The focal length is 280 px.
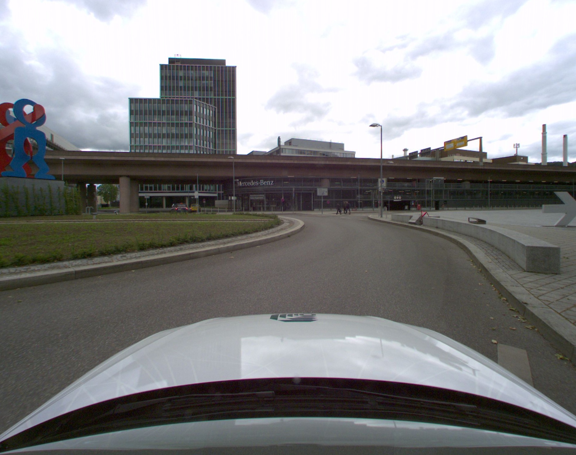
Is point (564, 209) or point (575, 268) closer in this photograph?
point (575, 268)

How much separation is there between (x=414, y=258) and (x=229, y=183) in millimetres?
60622

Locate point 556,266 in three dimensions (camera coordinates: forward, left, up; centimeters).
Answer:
(539, -513, -73)

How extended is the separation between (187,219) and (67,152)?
50489 millimetres

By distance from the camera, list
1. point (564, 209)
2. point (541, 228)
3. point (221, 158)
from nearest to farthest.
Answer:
point (541, 228) < point (564, 209) < point (221, 158)

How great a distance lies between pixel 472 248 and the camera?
8.44 meters

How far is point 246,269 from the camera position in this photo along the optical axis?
6524 millimetres

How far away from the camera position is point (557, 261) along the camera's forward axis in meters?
6.51

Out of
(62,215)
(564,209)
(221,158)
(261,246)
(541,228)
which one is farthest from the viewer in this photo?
(221,158)

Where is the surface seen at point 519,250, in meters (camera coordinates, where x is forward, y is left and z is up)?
(5.95, -4.90, -0.48)

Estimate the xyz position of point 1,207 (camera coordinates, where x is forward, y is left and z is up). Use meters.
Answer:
(16.05, 16.33, 1.15)

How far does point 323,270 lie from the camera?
21.2ft

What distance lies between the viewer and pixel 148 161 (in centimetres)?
5588

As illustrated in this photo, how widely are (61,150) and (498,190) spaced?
97.6 metres

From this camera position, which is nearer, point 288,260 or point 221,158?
point 288,260

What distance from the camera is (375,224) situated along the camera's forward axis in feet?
64.2

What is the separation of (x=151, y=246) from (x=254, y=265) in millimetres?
3408

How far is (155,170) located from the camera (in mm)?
58533

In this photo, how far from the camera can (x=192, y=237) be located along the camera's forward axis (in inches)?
372

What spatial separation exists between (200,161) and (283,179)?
2113cm

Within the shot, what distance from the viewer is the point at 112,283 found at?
214 inches

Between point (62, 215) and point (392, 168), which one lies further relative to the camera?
point (392, 168)

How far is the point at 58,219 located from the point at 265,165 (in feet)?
159
